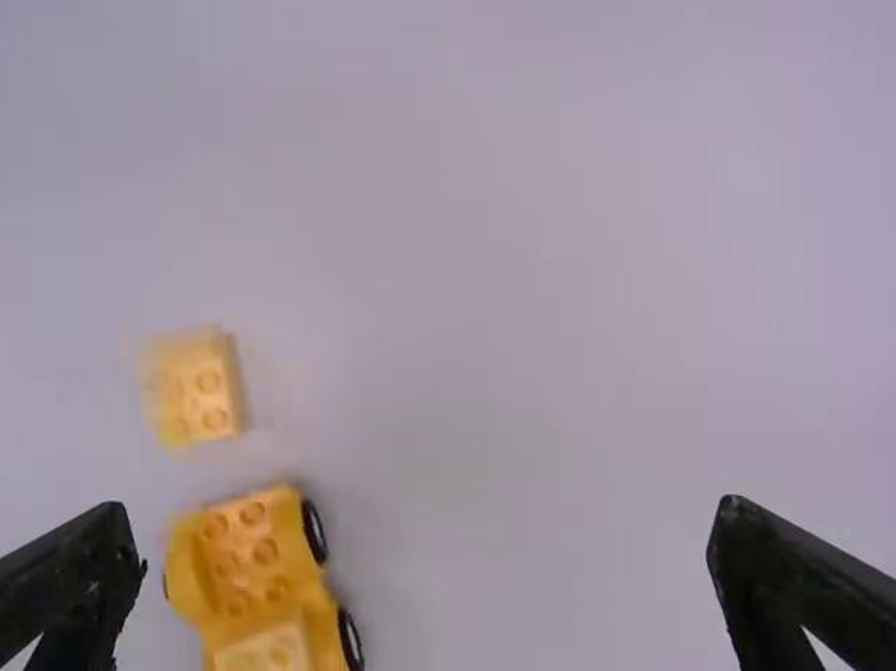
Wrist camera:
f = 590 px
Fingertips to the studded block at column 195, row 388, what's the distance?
0.173 m, roughly.
